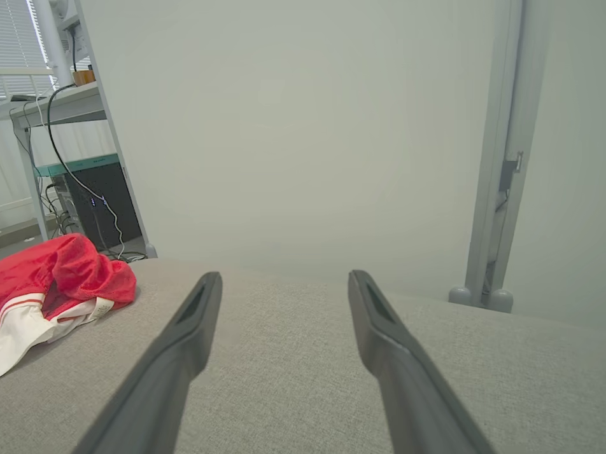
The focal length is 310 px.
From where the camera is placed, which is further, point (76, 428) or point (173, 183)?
point (173, 183)

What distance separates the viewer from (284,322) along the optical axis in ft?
1.157

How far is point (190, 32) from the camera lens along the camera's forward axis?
2.369 ft

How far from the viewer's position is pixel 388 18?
0.557 m

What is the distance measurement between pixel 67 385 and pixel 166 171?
2.367ft

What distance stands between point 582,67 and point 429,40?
219 millimetres

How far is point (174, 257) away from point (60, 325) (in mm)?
689

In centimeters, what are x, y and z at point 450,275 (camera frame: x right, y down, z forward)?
(29.7, 9.8, 64.7)

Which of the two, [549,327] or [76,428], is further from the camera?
[549,327]

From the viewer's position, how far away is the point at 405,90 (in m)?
0.580

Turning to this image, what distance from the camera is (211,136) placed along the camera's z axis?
79.0 cm

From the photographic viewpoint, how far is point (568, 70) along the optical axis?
48.5 cm

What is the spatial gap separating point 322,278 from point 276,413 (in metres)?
0.551

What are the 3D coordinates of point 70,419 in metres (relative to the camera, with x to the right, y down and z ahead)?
(-0.198, 0.165, 0.238)

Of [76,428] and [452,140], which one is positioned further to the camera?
[452,140]

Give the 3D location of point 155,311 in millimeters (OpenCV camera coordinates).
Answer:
(-193, 111, 391)

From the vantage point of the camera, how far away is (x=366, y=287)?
0.313ft

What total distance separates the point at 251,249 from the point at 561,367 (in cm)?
69.1

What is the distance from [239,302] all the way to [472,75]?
50.7 cm

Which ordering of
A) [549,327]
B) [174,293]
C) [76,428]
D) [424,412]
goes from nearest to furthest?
[424,412], [76,428], [549,327], [174,293]

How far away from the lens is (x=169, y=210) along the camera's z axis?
3.119ft

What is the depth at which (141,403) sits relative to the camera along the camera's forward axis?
5.7 centimetres

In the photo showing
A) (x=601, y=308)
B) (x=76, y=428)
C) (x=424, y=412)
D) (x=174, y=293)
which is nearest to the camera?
(x=424, y=412)
